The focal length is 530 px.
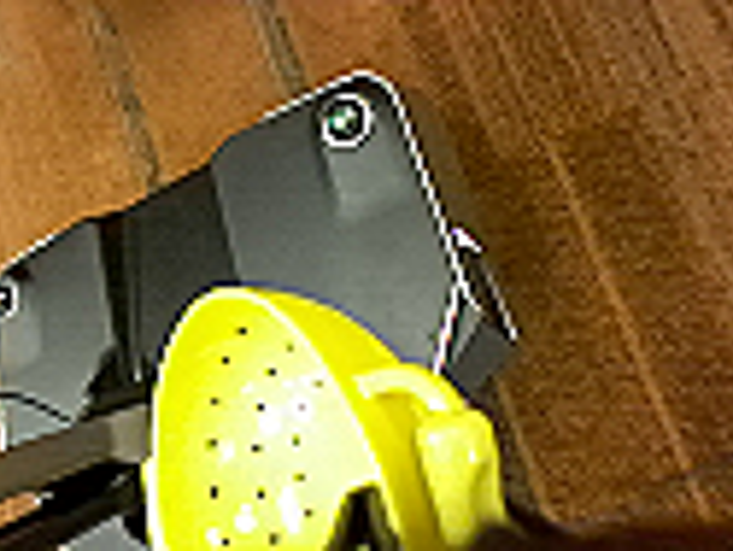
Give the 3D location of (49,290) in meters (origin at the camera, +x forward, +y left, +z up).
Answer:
(0.670, 0.411, -0.019)

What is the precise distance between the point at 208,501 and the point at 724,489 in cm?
70.4

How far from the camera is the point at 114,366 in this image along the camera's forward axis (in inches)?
24.45

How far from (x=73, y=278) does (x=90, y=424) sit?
12.07 inches

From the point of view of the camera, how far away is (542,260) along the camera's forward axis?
0.73m

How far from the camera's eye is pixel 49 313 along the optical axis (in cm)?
66.6

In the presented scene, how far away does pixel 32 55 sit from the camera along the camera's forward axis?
1079mm

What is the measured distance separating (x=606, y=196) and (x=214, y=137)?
2.079 feet

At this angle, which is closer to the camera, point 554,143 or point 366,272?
point 366,272

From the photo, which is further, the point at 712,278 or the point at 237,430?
the point at 712,278

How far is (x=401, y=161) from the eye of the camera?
0.50 metres

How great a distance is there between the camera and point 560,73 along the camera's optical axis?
726mm

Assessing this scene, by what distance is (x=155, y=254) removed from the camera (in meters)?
0.64

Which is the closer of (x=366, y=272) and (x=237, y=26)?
(x=366, y=272)

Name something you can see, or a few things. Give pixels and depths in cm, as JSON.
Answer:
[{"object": "yellow-green bowl", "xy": [290, 442], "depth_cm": 18.5}]

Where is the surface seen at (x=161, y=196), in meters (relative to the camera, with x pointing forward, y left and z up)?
(0.654, 0.257, 0.100)

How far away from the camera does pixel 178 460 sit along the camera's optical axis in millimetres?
187

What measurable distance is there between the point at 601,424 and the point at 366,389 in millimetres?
662
